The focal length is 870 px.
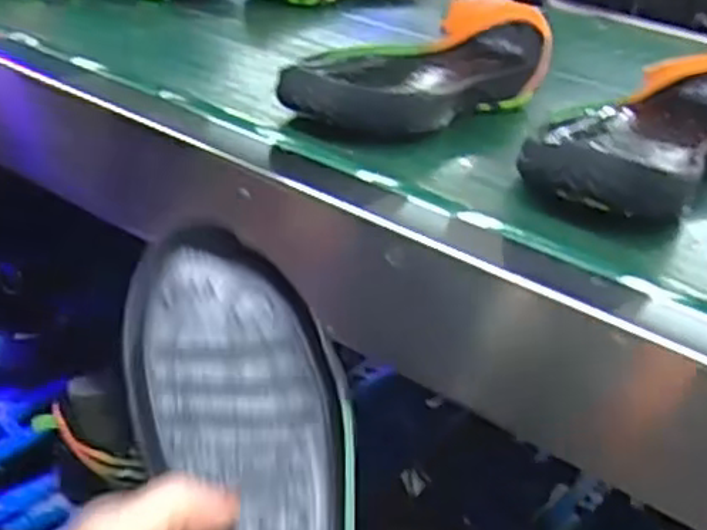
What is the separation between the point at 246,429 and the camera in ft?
1.26

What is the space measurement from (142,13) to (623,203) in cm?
55.4

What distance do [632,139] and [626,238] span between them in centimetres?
14.4

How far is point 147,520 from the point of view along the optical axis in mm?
320

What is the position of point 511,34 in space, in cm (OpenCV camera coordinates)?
(12.2, -17.8, 67.9)

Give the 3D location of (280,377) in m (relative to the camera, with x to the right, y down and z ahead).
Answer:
(-0.033, 0.051, 0.399)

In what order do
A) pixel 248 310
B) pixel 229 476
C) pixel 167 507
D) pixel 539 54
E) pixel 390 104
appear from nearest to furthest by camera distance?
pixel 167 507 < pixel 229 476 < pixel 248 310 < pixel 390 104 < pixel 539 54

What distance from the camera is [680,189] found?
46.5 cm

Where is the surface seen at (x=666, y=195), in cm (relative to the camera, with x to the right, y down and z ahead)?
(16.1, -3.6, 45.1)

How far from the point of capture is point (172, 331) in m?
0.40

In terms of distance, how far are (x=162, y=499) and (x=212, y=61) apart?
0.56 metres

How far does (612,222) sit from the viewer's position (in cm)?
44.6

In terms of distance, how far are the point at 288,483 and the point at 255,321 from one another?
0.08 metres

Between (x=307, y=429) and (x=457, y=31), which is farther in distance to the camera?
(x=457, y=31)

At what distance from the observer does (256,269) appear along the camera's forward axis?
41.6cm

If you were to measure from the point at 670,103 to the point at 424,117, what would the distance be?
0.666 feet

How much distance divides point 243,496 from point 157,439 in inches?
1.71

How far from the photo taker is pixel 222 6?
860 mm

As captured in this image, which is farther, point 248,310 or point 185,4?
point 185,4

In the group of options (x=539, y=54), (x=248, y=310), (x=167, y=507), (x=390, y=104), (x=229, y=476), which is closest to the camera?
(x=167, y=507)

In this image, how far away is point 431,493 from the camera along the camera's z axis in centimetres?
66.4

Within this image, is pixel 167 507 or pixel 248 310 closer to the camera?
pixel 167 507

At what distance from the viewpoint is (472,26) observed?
69.1cm
